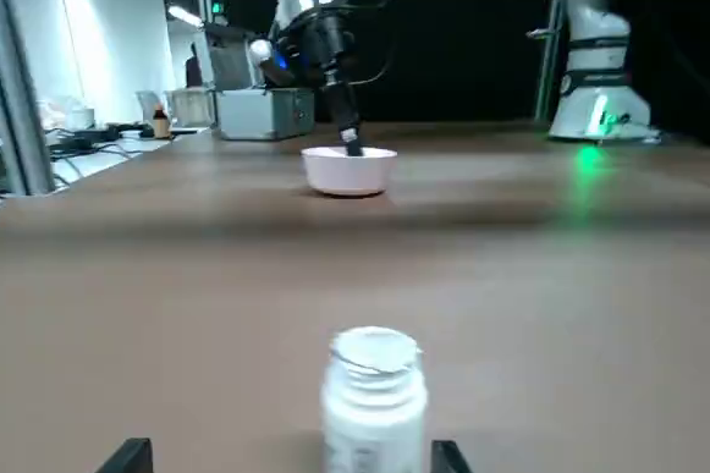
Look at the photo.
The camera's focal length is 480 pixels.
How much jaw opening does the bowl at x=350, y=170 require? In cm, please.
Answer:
5 cm
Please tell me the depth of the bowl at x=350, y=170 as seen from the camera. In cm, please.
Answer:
56 cm
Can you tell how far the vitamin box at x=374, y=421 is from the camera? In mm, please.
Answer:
145 mm
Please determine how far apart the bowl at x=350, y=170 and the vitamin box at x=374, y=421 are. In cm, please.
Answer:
45 cm
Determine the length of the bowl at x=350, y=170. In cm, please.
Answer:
10 cm
